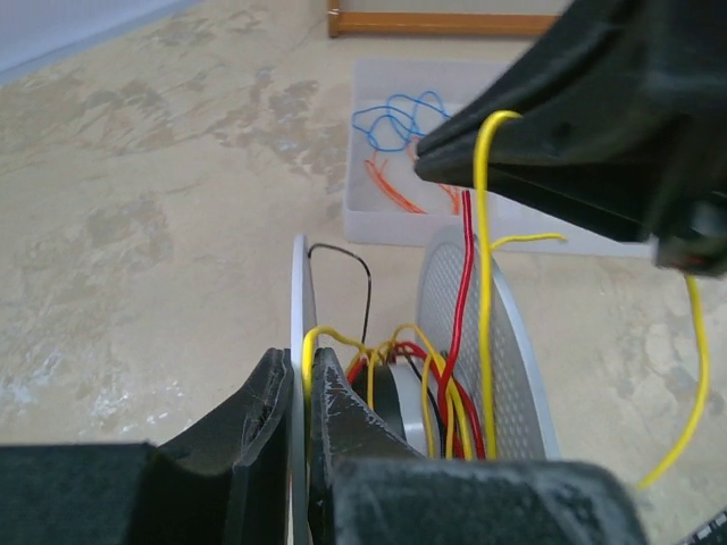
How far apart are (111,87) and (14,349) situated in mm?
293

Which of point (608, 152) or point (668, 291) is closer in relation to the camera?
point (608, 152)

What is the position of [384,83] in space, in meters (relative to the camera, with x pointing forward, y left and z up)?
(0.494, -0.020, 0.190)

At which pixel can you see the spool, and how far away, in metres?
[495,342], 0.152 metres

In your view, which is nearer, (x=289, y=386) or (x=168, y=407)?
(x=289, y=386)

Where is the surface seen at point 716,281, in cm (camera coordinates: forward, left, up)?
(45.0, -31.1, -0.8)

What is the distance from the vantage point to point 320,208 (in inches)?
18.28

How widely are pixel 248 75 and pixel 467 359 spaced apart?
46.1 centimetres

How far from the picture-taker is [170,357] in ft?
1.320

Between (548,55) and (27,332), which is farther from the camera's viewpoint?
(27,332)

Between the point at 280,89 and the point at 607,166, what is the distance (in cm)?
44.4

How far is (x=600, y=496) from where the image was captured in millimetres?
33

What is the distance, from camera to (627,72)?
3.64 inches

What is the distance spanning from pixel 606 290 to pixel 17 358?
1.690 ft

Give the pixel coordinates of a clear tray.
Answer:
(375, 226)

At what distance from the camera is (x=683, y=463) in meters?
0.388

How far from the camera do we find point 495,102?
14.0 cm

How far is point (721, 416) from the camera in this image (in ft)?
1.326

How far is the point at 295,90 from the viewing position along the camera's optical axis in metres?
0.520
